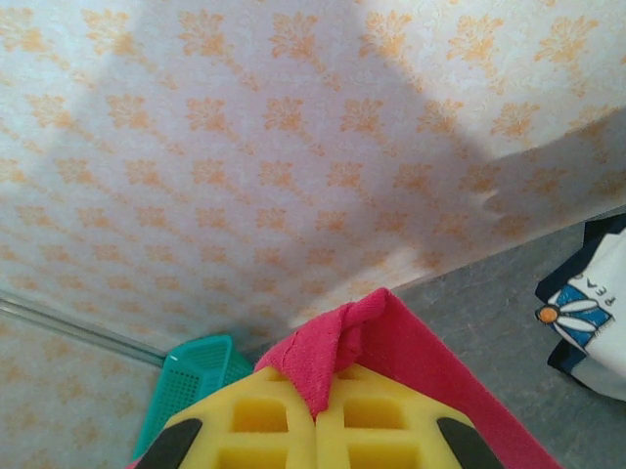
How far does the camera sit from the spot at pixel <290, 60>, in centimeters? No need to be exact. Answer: Roughly 41 centimeters from the viewpoint.
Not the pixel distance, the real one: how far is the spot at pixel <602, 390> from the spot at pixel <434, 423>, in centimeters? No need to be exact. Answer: They're about 46 centimeters apart.
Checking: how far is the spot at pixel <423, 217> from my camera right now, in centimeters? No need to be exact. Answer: Close to 59 centimeters.
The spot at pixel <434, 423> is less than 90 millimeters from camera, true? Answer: Yes
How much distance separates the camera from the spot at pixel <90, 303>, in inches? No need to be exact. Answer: Maybe 31 inches.
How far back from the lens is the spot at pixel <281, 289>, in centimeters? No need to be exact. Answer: Depth: 75 centimeters.
